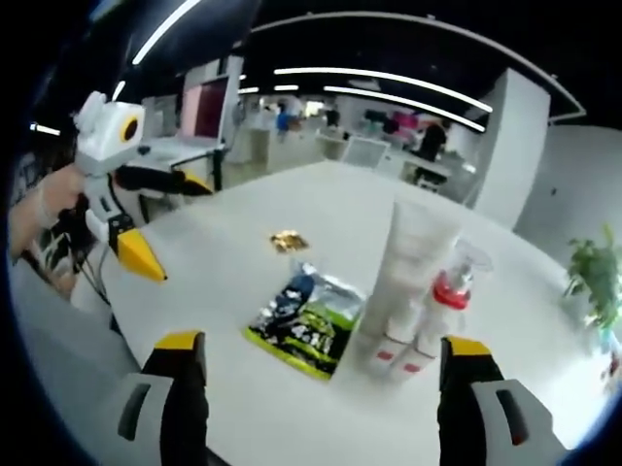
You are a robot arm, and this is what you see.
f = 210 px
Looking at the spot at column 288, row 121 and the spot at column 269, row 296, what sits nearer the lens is the spot at column 269, row 296.
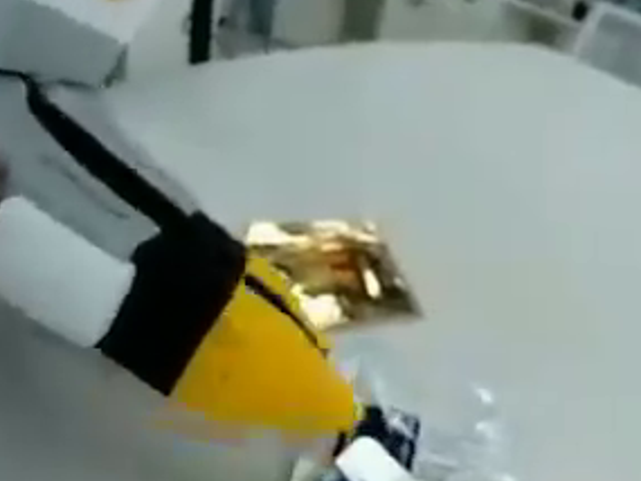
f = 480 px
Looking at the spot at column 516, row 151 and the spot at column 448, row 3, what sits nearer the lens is the spot at column 516, row 151.
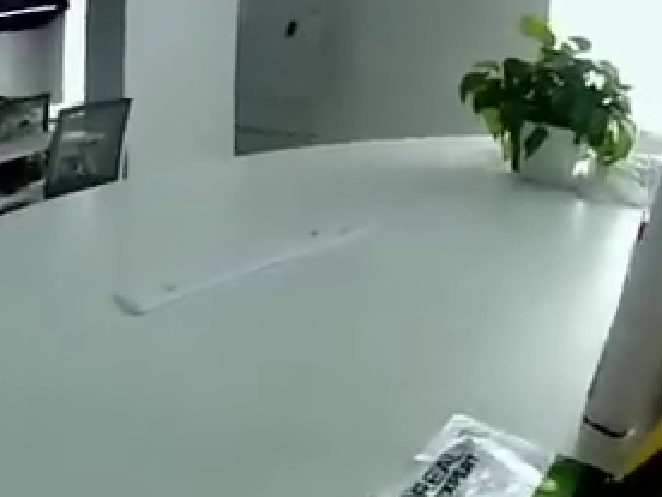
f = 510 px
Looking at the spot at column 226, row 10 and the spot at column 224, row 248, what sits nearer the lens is the spot at column 224, row 248.
